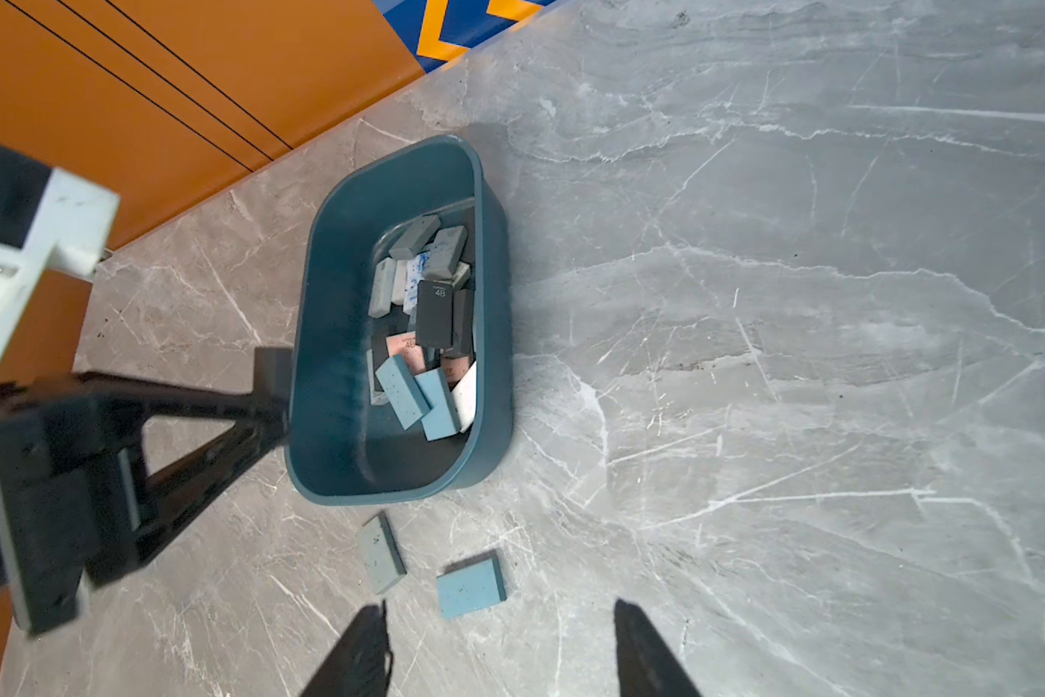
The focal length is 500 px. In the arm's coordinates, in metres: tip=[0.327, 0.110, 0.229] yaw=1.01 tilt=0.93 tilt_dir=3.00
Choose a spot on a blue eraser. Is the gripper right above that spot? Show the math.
Blue eraser: at (473, 589)
Going straight down, the gripper lands at: (692, 581)
Error right in the image: about -0.133 m
Error up in the image: about -0.008 m
Image right, in the arm's axes = (cos(yaw), sin(yaw)) = (cos(1.01), sin(1.01)) = (0.532, 0.847)
Image up, in the arm's axes = (-sin(yaw), cos(yaw)) = (-0.847, 0.532)
Move = error right * image right + error up * image up = -0.133 * (0.532, 0.847) + (-0.008) * (-0.847, 0.532) = (-0.064, -0.117) m
New position = tip + move = (0.327, 0.110) + (-0.064, -0.117) = (0.263, -0.007) m
Length of the move = sqrt((-0.064)^2 + (-0.117)^2) = 0.133 m
Lined up (within 0.02 m)? 0.133 >= 0.02, so no
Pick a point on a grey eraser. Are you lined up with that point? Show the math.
Grey eraser: at (423, 228)
Going straight down, the gripper lands at: (692, 581)
Error right in the image: about -0.179 m
Error up in the image: about 0.248 m
Image right, in the arm's axes = (cos(yaw), sin(yaw)) = (cos(1.01), sin(1.01)) = (0.532, 0.847)
Image up, in the arm's axes = (-sin(yaw), cos(yaw)) = (-0.847, 0.532)
Move = error right * image right + error up * image up = -0.179 * (0.532, 0.847) + 0.248 * (-0.847, 0.532) = (-0.305, -0.020) m
New position = tip + move = (0.327, 0.110) + (-0.305, -0.020) = (0.022, 0.090) m
Length of the move = sqrt((-0.305)^2 + (-0.020)^2) = 0.306 m
Lined up (within 0.02 m)? 0.306 >= 0.02, so no
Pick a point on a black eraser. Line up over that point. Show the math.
Black eraser: at (433, 317)
Going straight down, the gripper lands at: (692, 581)
Error right in the image: about -0.149 m
Error up in the image: about 0.159 m
Image right, in the arm's axes = (cos(yaw), sin(yaw)) = (cos(1.01), sin(1.01)) = (0.532, 0.847)
Image up, in the arm's axes = (-sin(yaw), cos(yaw)) = (-0.847, 0.532)
Move = error right * image right + error up * image up = -0.149 * (0.532, 0.847) + 0.159 * (-0.847, 0.532) = (-0.214, -0.042) m
New position = tip + move = (0.327, 0.110) + (-0.214, -0.042) = (0.113, 0.068) m
Length of the move = sqrt((-0.214)^2 + (-0.042)^2) = 0.218 m
Lined up before moving (within 0.02 m)? 0.218 >= 0.02, so no
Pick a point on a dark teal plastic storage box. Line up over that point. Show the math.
Dark teal plastic storage box: at (353, 458)
Going straight down, the gripper lands at: (692, 581)
Error right in the image: about -0.242 m
Error up in the image: about 0.077 m
Image right, in the arm's axes = (cos(yaw), sin(yaw)) = (cos(1.01), sin(1.01)) = (0.532, 0.847)
Image up, in the arm's axes = (-sin(yaw), cos(yaw)) = (-0.847, 0.532)
Move = error right * image right + error up * image up = -0.242 * (0.532, 0.847) + 0.077 * (-0.847, 0.532) = (-0.194, -0.164) m
New position = tip + move = (0.327, 0.110) + (-0.194, -0.164) = (0.133, -0.054) m
Length of the move = sqrt((-0.194)^2 + (-0.164)^2) = 0.254 m
Lined up before moving (within 0.02 m)? 0.254 >= 0.02, so no
